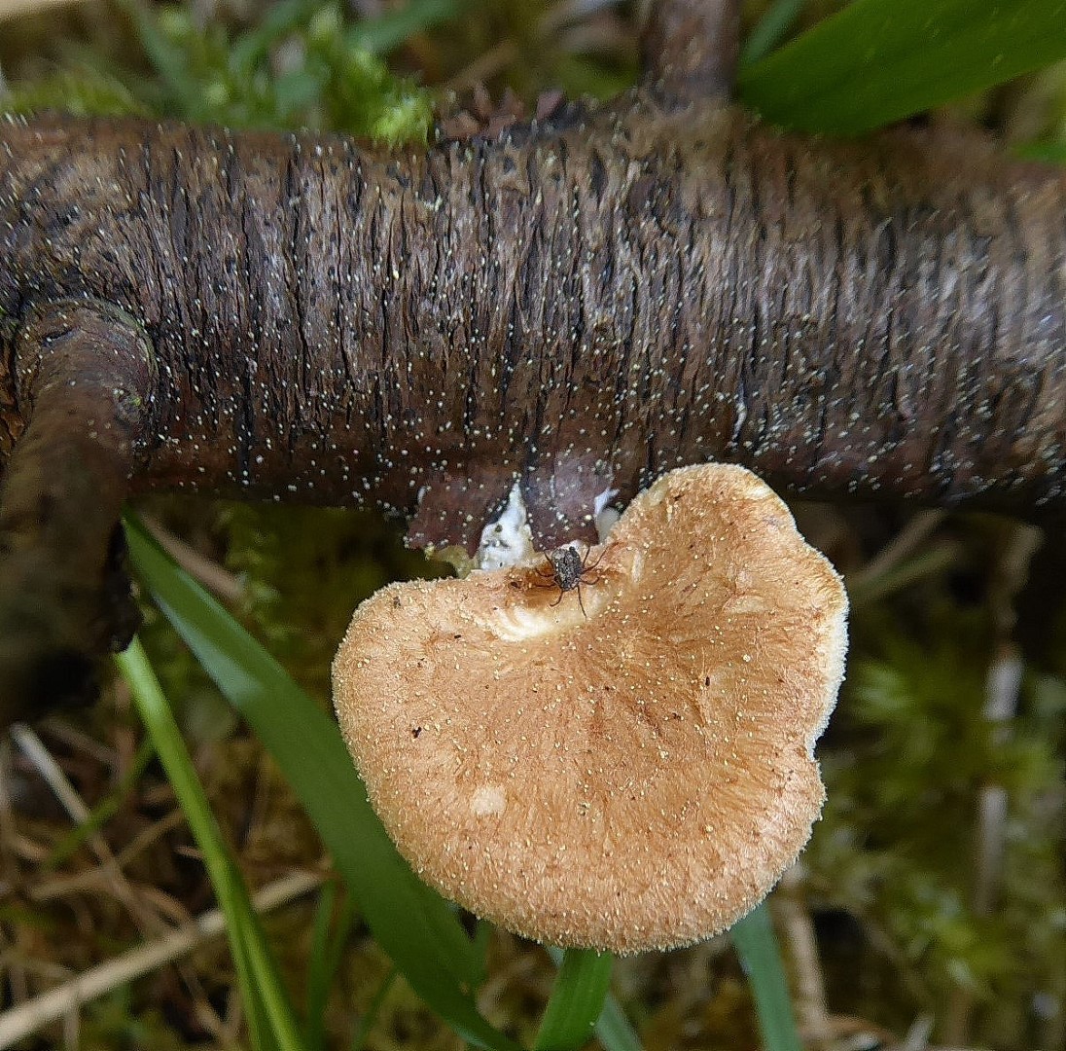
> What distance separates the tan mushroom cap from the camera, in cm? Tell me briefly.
6.8 cm.
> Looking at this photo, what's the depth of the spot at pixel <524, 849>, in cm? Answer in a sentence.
The depth is 6.3 cm.
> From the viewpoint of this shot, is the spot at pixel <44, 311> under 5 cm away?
No
